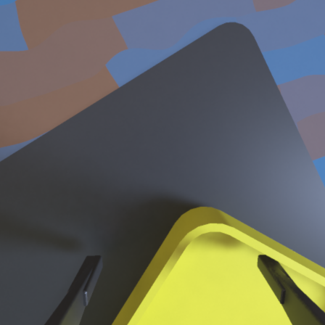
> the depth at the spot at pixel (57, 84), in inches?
4.8 in
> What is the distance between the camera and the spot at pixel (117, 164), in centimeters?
13.2 cm
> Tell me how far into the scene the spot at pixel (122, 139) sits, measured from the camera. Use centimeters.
12.9 cm
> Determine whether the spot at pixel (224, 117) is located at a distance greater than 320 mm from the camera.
no
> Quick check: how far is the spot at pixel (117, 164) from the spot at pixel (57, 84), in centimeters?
5.4 cm
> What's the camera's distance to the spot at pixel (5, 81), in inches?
4.8 in
